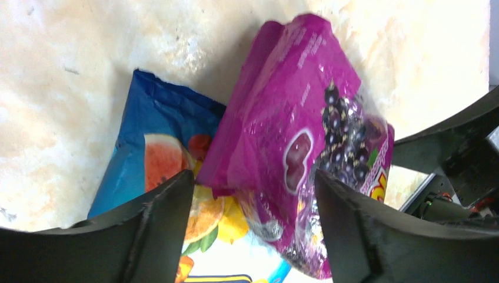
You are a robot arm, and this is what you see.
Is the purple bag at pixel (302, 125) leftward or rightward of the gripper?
Right.
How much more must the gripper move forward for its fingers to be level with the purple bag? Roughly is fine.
Approx. 19 mm.
